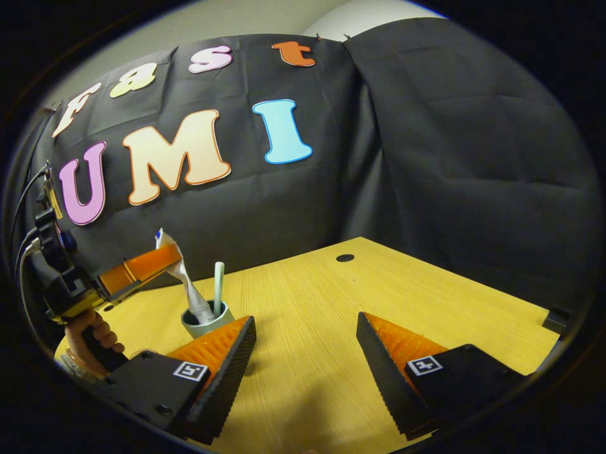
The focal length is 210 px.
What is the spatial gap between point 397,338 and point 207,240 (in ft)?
2.092

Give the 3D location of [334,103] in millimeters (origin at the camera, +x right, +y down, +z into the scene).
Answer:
(126, -560, 659)

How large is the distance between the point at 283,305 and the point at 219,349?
0.311m

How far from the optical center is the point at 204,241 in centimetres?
61.0

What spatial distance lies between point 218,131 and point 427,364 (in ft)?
2.452

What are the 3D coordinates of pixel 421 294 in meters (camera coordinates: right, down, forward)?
(0.216, 0.137, 0.302)

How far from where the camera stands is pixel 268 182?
643 mm

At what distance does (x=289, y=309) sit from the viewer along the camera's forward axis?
0.365 m

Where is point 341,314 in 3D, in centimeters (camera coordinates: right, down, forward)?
(6.7, 17.0, 31.4)

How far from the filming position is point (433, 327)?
21.2 centimetres

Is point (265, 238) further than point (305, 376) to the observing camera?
Yes

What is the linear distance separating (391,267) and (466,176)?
1.454 ft

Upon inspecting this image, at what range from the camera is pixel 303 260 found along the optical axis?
0.621 m

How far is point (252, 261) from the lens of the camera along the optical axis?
2.211 feet

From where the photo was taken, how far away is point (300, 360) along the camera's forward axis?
8.75 inches

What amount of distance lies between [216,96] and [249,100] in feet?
0.421

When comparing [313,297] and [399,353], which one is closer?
[399,353]

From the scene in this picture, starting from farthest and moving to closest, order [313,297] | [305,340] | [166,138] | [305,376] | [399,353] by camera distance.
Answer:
1. [166,138]
2. [313,297]
3. [305,340]
4. [305,376]
5. [399,353]

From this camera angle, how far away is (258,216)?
0.651m

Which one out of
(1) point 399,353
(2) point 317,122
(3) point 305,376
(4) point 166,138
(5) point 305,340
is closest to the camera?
(1) point 399,353

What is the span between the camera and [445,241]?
62.3cm

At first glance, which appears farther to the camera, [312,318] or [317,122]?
[317,122]

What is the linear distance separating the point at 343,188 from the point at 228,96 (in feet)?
1.931
